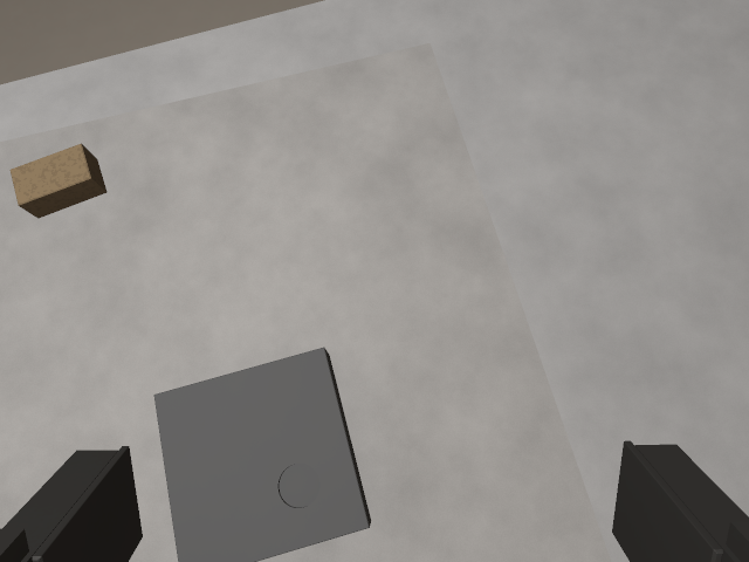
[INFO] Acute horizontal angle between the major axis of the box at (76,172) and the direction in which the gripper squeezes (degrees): 22°
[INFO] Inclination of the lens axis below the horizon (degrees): 73°
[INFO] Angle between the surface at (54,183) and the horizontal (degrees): 1°
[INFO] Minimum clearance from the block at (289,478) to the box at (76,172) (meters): 0.19 m
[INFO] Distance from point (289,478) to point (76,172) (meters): 0.29 m
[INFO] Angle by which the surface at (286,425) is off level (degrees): 0°
